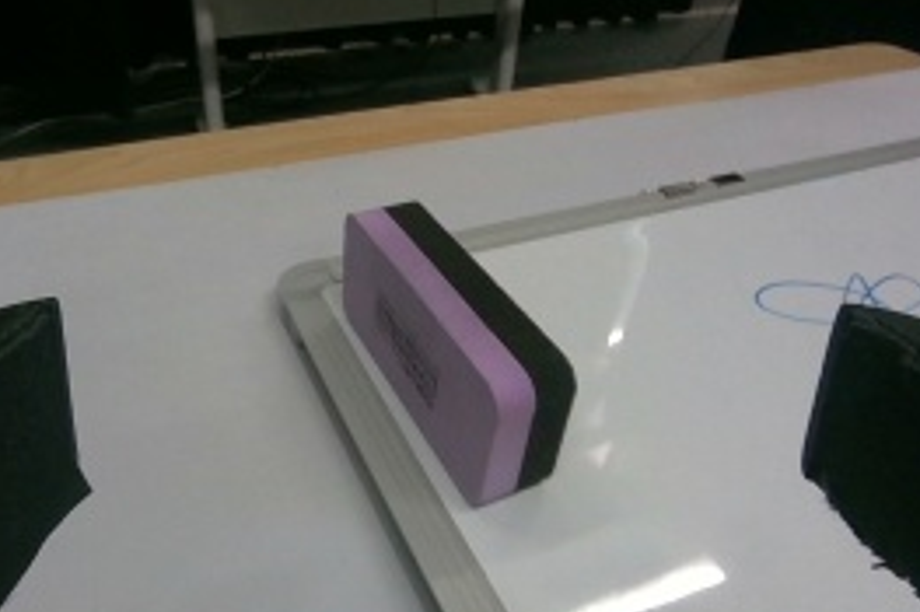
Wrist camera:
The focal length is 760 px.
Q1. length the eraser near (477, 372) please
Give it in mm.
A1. ~110 mm

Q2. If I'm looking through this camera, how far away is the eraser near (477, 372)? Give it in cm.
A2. ~21.5 cm

